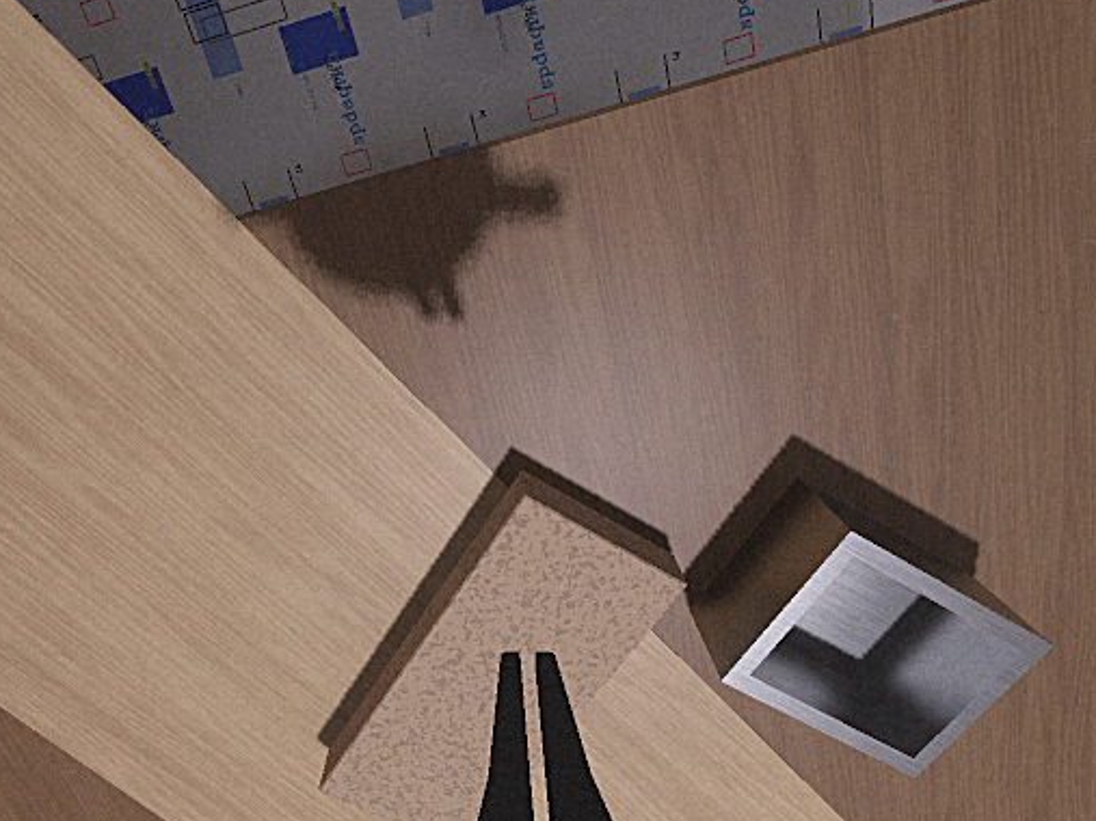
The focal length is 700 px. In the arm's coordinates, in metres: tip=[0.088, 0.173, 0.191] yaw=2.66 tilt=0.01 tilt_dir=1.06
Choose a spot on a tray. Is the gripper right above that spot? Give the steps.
Tray: pixel (861, 631)
Spot straight below the gripper: (509, 453)
Offset right in the picture ≈ 0.152 m
Offset up in the picture ≈ -0.084 m
Picture right, in the arm's axes = (cos(yaw), sin(yaw)) = (cos(2.66), sin(2.66)) = (-0.886, 0.463)
Picture up, in the arm's axes = (-sin(yaw), cos(yaw)) = (-0.463, -0.886)
Move = offset right × picture right + offset up × picture up = 0.152 × (-0.886, 0.463) + (-0.084) × (-0.463, -0.886) = (-0.096, 0.145) m
Target = tip + move = (0.088, 0.173) + (-0.096, 0.145) = (-0.008, 0.318) m
Distance to move = √((-0.096)² + 0.145²) = 0.174 m
Lined up (within 0.02 m)? 0.174 ≥ 0.02, so no
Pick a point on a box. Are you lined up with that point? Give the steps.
Box: pixel (450, 653)
Spot straight below the gripper: (509, 453)
Offset right in the picture ≈ -0.025 m
Offset up in the picture ≈ -0.077 m
Picture right, in the arm's axes = (cos(yaw), sin(yaw)) = (cos(2.66), sin(2.66)) = (-0.886, 0.463)
Picture up, in the arm's axes = (-sin(yaw), cos(yaw)) = (-0.463, -0.886)
Move = offset right × picture right + offset up × picture up = -0.025 × (-0.886, 0.463) + (-0.077) × (-0.463, -0.886) = (0.058, 0.057) m
Target = tip + move = (0.088, 0.173) + (0.058, 0.057) = (0.146, 0.230) m
Distance to move = √(0.058² + 0.057²) = 0.081 m
Lined up (within 0.02 m)? 0.081 ≥ 0.02, so no
